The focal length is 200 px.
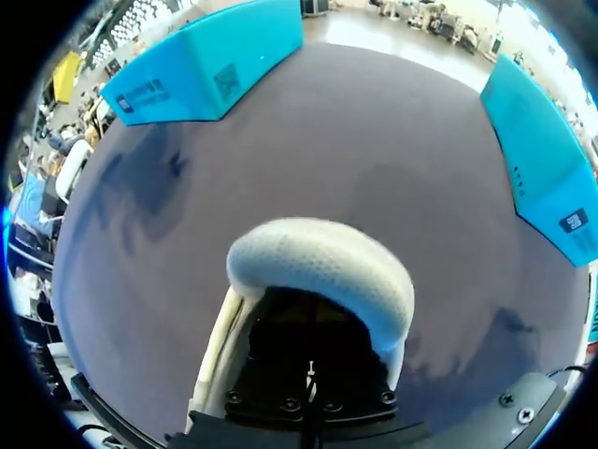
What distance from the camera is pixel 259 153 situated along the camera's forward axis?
185mm

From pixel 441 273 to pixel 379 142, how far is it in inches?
5.59

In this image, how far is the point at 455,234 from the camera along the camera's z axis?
149 mm

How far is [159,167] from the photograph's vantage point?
0.20m

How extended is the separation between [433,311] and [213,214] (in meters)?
0.21

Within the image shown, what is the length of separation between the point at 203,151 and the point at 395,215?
0.721 feet

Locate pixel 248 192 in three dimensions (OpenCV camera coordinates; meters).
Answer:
(-0.059, -0.035, 0.172)

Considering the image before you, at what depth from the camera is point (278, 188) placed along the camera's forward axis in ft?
0.56

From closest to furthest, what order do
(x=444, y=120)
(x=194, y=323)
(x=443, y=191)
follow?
(x=194, y=323) < (x=443, y=191) < (x=444, y=120)

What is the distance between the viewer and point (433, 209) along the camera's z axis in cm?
15.8

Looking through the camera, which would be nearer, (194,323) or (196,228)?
(194,323)

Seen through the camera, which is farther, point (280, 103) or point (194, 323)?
point (280, 103)

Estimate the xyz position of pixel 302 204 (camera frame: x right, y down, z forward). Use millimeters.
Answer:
(-8, -22, 165)

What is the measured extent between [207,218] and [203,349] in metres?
0.12

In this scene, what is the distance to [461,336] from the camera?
0.12 metres

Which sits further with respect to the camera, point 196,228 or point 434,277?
point 196,228

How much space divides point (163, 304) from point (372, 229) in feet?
0.68

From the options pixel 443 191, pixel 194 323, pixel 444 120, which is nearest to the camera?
pixel 194 323

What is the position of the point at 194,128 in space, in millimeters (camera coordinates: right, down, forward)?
(-163, -141, 211)

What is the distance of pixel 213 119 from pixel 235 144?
0.236 feet

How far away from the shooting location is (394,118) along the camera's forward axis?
0.645 feet

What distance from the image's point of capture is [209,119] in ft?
0.69

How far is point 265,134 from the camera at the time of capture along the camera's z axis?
194 mm
